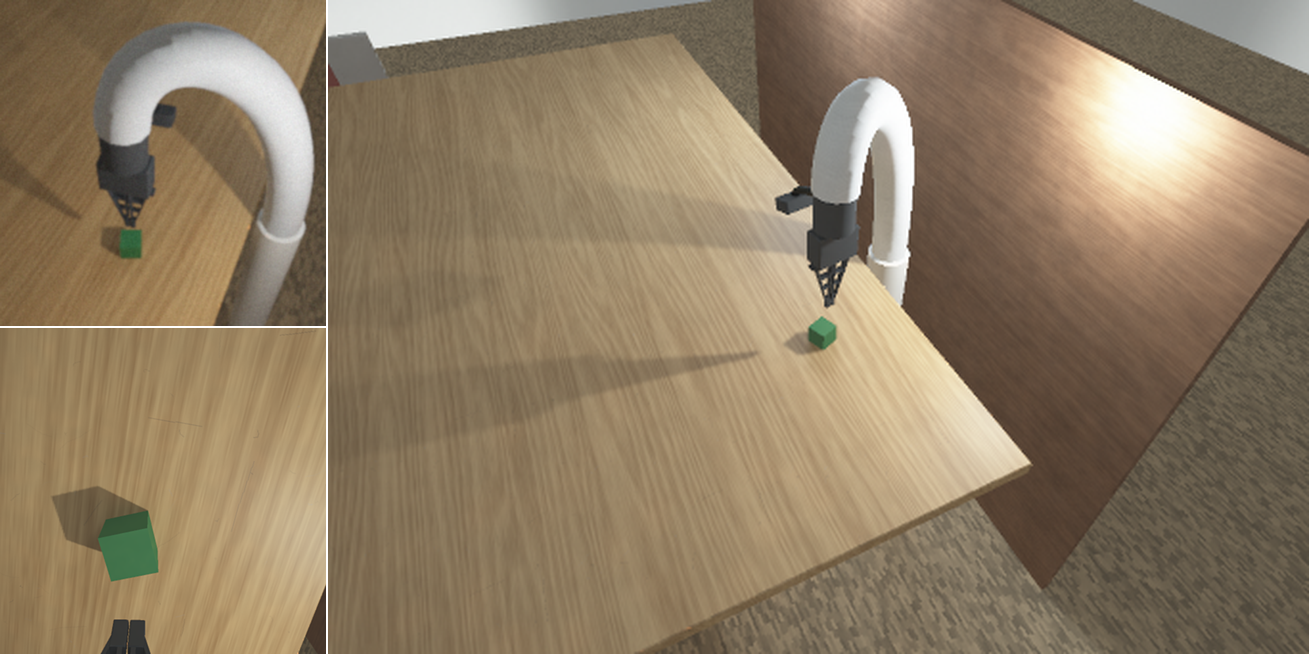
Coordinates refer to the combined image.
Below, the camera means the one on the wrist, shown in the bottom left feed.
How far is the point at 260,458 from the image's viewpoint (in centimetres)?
23.9

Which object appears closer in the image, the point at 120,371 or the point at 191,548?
the point at 120,371

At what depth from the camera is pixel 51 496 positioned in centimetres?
24.1

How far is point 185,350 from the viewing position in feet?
0.70

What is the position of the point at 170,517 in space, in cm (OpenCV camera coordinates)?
(0.7, 2.3, 25.0)

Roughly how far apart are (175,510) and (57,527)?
106 millimetres

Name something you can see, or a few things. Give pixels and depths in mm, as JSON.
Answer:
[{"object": "block", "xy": [129, 546], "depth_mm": 215}]

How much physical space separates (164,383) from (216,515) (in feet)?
0.38

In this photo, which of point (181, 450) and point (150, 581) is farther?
point (150, 581)

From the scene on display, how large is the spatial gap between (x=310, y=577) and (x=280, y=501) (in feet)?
0.27

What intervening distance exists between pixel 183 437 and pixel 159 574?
12.7 cm

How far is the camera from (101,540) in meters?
0.21

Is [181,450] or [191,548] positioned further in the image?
[191,548]

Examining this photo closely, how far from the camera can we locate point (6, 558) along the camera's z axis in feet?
0.84

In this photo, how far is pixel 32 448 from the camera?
0.752 ft

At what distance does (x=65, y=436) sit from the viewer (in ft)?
0.75

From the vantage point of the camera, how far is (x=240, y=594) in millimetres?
274

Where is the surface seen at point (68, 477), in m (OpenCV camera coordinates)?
(-0.080, -0.012, 0.237)
